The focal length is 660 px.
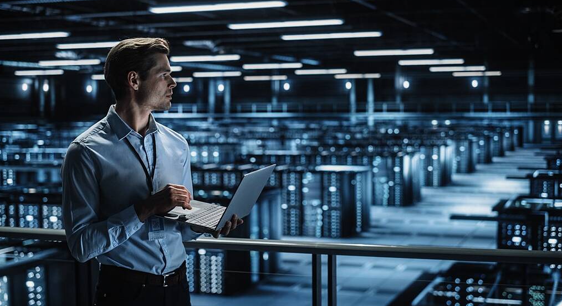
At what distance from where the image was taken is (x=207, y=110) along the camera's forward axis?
45.0m

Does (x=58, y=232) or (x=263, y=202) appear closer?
(x=58, y=232)

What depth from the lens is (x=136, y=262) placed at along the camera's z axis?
6.58ft

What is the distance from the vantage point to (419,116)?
3776 cm

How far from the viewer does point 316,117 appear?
40.6m

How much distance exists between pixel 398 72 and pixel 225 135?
53.5 ft

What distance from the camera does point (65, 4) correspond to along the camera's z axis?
15.3m

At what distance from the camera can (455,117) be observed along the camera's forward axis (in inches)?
1444

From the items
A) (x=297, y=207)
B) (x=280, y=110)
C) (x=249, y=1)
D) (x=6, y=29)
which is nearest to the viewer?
(x=249, y=1)

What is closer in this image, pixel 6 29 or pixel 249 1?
pixel 249 1

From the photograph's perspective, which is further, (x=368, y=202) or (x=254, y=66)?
(x=254, y=66)

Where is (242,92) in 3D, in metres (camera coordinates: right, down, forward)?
(-2.61, -4.10, 44.79)

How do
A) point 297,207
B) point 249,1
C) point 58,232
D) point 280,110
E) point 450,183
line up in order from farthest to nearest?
point 280,110, point 450,183, point 297,207, point 249,1, point 58,232

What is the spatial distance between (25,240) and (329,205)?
36.0 feet

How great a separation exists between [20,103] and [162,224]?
121 feet

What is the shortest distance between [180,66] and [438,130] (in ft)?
42.1

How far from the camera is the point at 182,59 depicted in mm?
22738

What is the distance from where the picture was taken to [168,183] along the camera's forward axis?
6.74 feet

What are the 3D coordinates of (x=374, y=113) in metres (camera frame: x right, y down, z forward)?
(5.67, -2.37, 39.93)

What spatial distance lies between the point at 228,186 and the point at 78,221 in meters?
9.96

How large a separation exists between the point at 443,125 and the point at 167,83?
34.2m

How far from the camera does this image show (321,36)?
16.6 meters

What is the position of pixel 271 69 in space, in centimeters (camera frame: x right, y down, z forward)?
(-53, -457, 3631)
